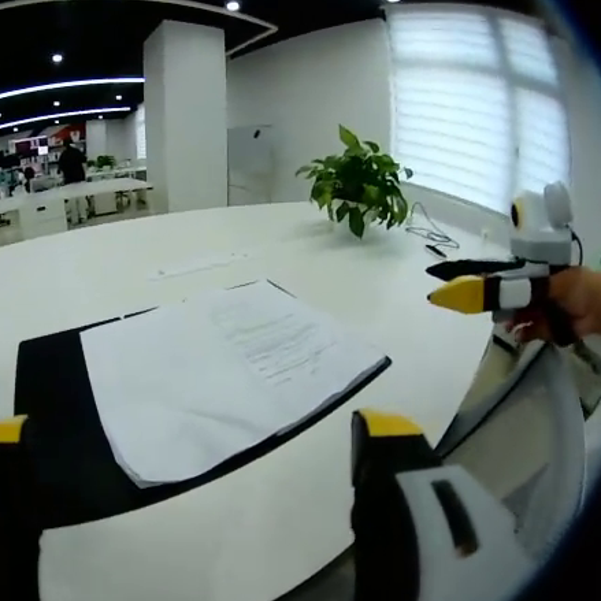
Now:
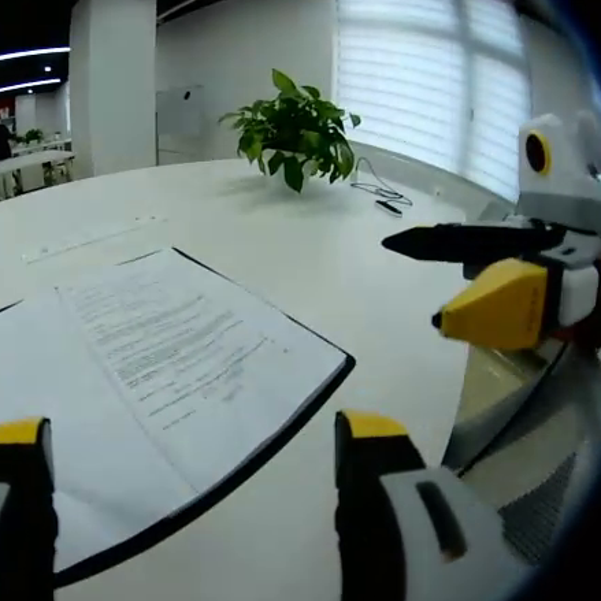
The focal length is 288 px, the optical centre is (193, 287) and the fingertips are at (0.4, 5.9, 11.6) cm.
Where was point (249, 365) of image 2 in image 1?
[325, 355]
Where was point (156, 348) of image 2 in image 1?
[267, 342]
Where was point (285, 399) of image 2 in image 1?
[347, 374]
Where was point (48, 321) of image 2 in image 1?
[186, 322]
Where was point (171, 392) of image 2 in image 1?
[278, 367]
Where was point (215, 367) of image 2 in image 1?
[304, 355]
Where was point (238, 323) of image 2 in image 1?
[318, 332]
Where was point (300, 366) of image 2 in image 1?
[357, 358]
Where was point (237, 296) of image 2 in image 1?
[317, 315]
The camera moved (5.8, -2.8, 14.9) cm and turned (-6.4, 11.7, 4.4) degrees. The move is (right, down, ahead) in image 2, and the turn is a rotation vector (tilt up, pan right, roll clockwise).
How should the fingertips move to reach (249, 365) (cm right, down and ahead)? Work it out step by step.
Same point in image 1: (325, 355)
Lens distortion: too large to triangulate
Estimated depth ~ 23.9 cm
Right of the camera ~ 4.8 cm
Down from the camera ~ 6.8 cm
Offset = (right, down, depth) - fingertips = (4.8, 6.8, 23.9) - (0.4, 5.9, 11.6) = (4.4, 0.9, 12.3) cm
Would closing now pinch that exact spot? no
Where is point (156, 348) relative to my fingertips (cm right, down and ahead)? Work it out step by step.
Same point in image 1: (267, 342)
Lens distortion: too large to triangulate
Estimated depth ~ 25.7 cm
Right of the camera ~ -3.3 cm
Down from the camera ~ 5.6 cm
Offset = (right, down, depth) - fingertips = (-3.3, 5.6, 25.7) - (0.4, 5.9, 11.6) = (-3.7, -0.3, 14.1) cm
Would closing now pinch that exact spot? no
